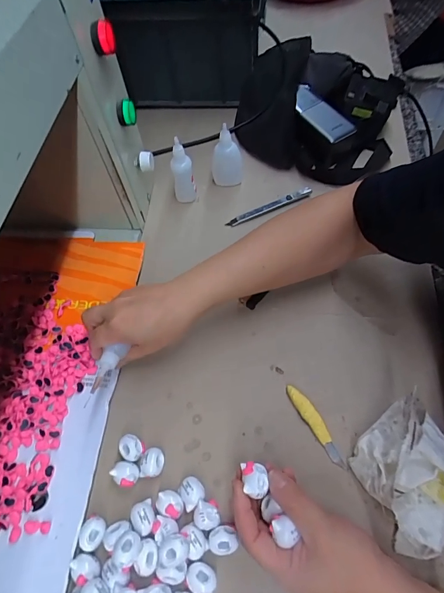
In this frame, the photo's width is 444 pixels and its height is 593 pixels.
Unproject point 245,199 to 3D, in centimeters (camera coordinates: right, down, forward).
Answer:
(3.4, -14.4, 54.5)

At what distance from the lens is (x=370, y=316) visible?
0.44m

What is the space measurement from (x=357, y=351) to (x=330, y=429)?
0.312 ft

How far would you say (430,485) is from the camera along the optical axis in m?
0.31

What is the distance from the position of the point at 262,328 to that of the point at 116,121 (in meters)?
0.29

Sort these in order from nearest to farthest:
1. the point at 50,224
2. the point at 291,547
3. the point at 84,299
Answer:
1. the point at 291,547
2. the point at 84,299
3. the point at 50,224

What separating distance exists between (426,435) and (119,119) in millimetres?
447

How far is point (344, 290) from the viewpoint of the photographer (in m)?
0.45

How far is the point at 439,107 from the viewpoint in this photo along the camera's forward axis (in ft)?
4.23

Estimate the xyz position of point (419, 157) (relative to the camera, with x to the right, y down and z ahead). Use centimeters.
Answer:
(31.6, -22.3, 58.7)

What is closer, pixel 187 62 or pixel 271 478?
pixel 271 478

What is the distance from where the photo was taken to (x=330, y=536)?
26.7cm

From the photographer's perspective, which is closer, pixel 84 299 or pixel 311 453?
pixel 311 453

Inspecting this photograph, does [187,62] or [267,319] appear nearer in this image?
[267,319]

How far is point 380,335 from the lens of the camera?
421mm

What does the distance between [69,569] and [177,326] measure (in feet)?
0.74

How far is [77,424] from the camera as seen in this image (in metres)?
0.38

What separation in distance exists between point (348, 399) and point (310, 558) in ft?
0.53

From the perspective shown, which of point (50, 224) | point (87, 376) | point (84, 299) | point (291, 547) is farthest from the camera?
point (50, 224)

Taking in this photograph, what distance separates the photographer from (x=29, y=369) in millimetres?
402

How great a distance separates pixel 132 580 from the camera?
0.31 m

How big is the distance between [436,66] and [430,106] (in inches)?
5.97

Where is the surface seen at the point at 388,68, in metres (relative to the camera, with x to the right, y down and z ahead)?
(0.511, -0.699, 1.124)
